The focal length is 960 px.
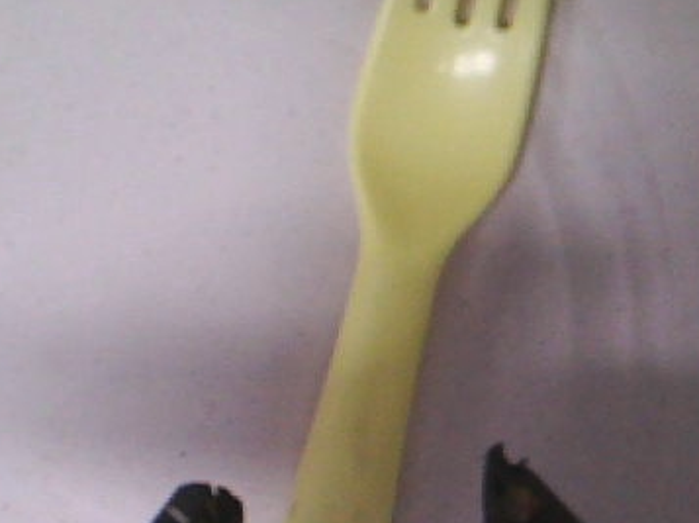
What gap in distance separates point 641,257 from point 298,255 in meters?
0.053

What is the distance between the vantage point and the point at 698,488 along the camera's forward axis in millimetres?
140

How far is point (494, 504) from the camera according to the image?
0.352 ft

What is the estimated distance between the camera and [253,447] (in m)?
0.158

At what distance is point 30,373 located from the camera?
0.158 meters

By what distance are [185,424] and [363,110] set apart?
5.9 centimetres

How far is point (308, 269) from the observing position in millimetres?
155

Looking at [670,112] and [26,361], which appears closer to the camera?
[670,112]

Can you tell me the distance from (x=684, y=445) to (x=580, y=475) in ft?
0.062

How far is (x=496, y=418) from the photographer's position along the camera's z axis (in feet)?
0.508

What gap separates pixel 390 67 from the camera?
14.6 centimetres

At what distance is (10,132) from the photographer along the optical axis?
0.154 meters

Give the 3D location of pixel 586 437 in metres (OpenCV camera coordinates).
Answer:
(0.038, 0.028, 0.154)

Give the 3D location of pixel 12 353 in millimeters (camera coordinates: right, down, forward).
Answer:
(-55, 15, 158)

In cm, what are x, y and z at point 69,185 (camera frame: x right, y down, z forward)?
(-4.5, -1.2, 15.4)

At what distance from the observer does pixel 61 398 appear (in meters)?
0.158

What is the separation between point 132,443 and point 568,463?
0.071m

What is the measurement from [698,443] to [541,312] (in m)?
0.030
